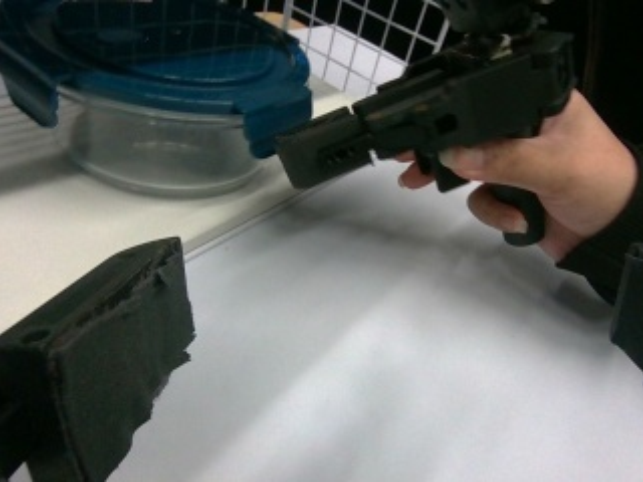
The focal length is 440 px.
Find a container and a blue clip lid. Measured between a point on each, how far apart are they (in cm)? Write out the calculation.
Container: at (163, 81), depth ≈ 19.8 cm
Blue clip lid: at (179, 55), depth ≈ 21.7 cm
Difference across the image ≈ 2.0 cm
Depth difference = 21.7 - 19.8 = 1.9 cm
Straight-line distance = √(difference across the image² + depth difference²) = √(2.0² + 1.9²) = 2.8 cm
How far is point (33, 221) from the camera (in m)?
0.203
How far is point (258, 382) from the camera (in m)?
0.192
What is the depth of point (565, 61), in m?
0.188
